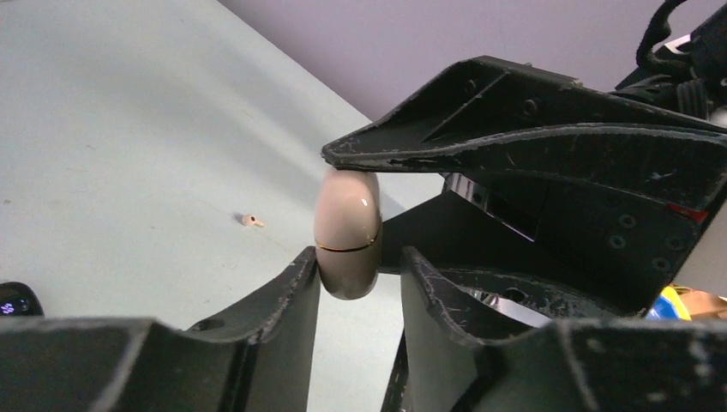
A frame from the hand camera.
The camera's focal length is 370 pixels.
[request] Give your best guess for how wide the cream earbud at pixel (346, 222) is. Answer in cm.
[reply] 2.3 cm wide.
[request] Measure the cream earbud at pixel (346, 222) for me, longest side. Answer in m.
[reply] 0.046 m end to end.
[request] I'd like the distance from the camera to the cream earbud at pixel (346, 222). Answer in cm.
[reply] Estimated at 12.2 cm.
